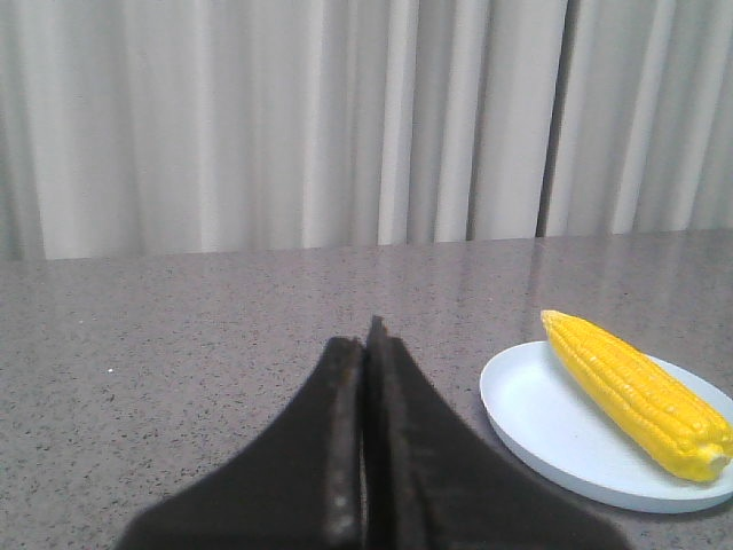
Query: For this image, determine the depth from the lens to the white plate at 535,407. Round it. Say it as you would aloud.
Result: Seventeen inches.
